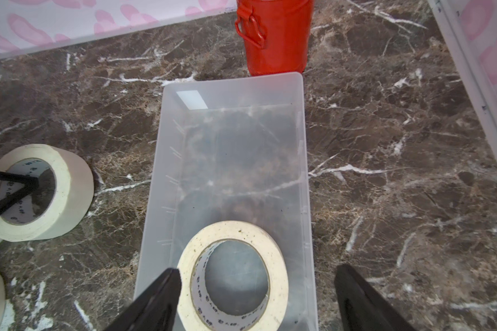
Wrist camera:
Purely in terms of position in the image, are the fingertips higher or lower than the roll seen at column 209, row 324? higher
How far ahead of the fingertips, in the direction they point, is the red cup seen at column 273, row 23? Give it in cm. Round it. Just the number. 18
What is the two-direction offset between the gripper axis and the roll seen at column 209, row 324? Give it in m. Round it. 0.04 left, 0.12 down
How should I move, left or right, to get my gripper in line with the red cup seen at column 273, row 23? right
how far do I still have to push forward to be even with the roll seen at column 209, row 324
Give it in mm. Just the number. 39
